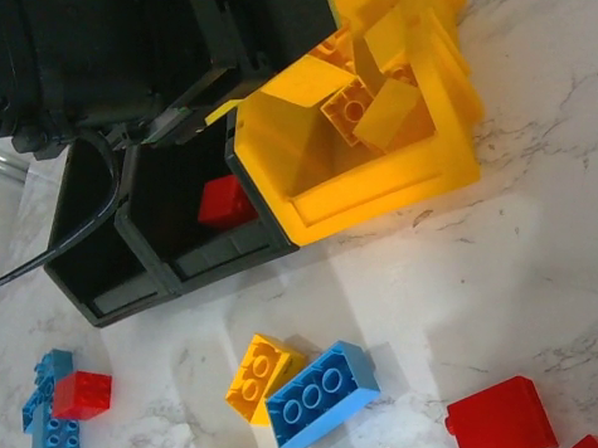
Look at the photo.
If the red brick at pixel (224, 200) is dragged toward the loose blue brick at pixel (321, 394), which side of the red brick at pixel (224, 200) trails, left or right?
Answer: left
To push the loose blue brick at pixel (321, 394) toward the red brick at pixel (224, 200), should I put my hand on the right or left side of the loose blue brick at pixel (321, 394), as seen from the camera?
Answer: right
